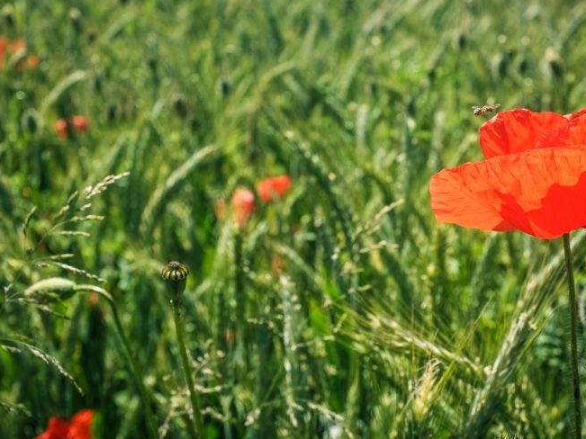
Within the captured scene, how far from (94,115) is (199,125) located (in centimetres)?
43

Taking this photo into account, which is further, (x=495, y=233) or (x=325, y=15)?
(x=325, y=15)

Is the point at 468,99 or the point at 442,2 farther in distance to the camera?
the point at 442,2

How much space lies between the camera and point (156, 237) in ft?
4.50

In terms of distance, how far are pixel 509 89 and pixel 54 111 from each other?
143 cm

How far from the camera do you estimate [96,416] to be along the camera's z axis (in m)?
1.29

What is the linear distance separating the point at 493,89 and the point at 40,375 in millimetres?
1507

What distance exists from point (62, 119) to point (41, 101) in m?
0.14

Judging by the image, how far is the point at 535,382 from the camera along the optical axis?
1.00m

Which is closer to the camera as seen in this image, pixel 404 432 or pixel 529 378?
pixel 404 432

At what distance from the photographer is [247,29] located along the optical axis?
10.6 ft

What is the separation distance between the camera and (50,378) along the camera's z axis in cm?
127

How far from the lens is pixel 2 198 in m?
1.30

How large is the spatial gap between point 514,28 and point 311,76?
1618 mm

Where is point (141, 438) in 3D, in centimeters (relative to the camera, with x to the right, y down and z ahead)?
(-25, 37, 125)

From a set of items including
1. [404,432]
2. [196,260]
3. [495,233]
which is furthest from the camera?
[196,260]

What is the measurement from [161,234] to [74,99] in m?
1.14

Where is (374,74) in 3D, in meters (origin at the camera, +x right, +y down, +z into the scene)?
(0.24, -0.44, 2.21)

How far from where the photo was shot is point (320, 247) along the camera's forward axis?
1274mm

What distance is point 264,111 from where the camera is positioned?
1576mm

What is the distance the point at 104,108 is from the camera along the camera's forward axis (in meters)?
2.16

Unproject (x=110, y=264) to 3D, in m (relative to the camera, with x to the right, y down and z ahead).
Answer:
(-0.39, 0.09, 1.58)

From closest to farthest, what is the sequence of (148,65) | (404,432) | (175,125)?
1. (404,432)
2. (175,125)
3. (148,65)
